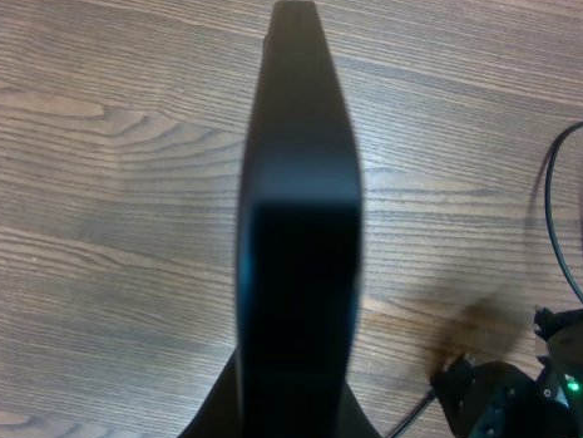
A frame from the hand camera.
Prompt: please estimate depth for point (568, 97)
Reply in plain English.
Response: The camera is 41 centimetres from point (568, 97).

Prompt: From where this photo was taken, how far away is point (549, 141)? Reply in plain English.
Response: Around 41 centimetres.

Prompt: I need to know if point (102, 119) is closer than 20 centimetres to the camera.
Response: nope

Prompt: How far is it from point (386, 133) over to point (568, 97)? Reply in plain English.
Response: Close to 18 centimetres.

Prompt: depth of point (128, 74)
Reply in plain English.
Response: I'd estimate 35 centimetres.

